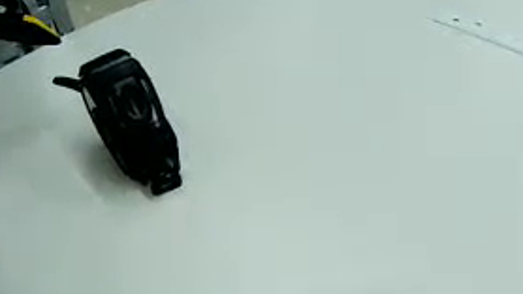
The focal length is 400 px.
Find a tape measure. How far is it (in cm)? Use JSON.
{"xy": [132, 121], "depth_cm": 26.9}
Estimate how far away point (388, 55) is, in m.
0.39
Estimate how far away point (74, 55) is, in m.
0.52
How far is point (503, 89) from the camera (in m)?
0.33
